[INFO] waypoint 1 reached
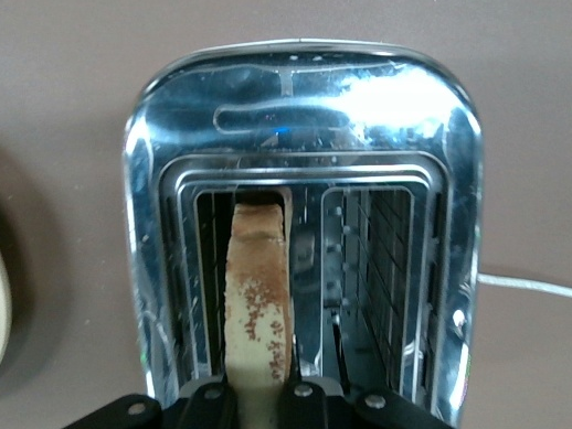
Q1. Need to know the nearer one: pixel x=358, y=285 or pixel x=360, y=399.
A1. pixel x=360, y=399

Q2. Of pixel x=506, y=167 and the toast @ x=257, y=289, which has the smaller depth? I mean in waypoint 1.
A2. toast @ x=257, y=289

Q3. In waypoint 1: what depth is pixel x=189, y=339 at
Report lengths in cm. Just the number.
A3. 19.8

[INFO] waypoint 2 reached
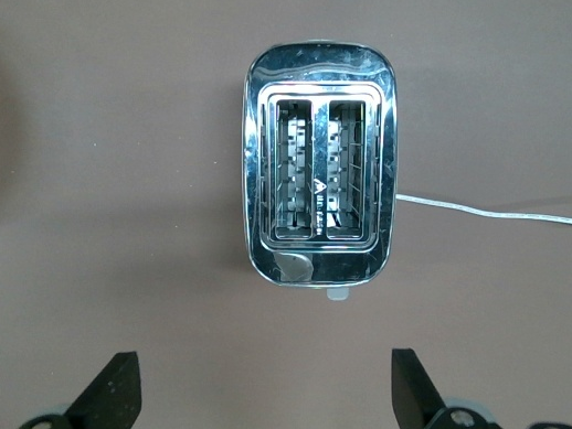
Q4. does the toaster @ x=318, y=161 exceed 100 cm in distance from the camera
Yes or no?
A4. no

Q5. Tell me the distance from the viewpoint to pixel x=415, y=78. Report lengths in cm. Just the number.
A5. 58.0

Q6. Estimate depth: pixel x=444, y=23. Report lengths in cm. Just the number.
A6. 56.7

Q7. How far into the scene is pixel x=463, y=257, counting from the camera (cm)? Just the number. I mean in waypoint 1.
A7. 18.3

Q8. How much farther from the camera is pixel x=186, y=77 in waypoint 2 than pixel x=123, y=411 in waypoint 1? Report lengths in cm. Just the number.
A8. 48.0

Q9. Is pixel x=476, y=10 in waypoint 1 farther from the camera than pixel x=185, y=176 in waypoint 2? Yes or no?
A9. no

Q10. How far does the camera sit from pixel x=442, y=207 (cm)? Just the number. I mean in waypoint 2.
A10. 60.9

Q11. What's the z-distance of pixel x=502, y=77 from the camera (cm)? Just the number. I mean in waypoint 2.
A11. 57.6

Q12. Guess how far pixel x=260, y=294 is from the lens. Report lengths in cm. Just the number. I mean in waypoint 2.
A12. 64.0

